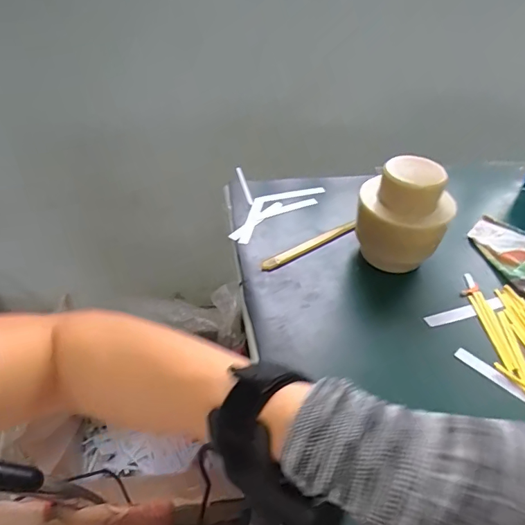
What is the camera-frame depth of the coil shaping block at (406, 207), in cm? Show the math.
Edge pixels: (405, 155), (405, 273)
True size parallel to the image plane ≈ 14.6 cm
Apparent size = 273 − 155 = 118 px
Focal length ≈ 430 px
Depth = focal length × true size / apparent size = 430 × 14.6 / 118 = 53.2 cm
